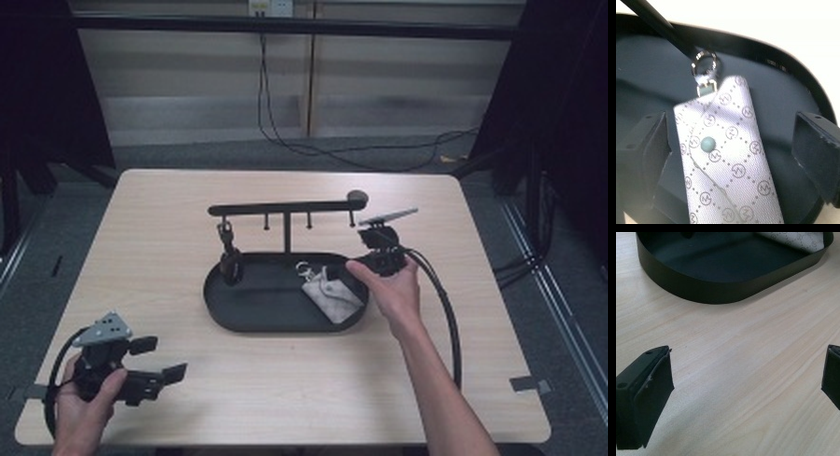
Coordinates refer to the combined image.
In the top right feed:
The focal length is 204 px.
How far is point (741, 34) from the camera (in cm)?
18.2
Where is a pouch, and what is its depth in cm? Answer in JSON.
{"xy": [725, 186], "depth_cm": 12.5}
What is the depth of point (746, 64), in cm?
16.8
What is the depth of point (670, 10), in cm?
22.3
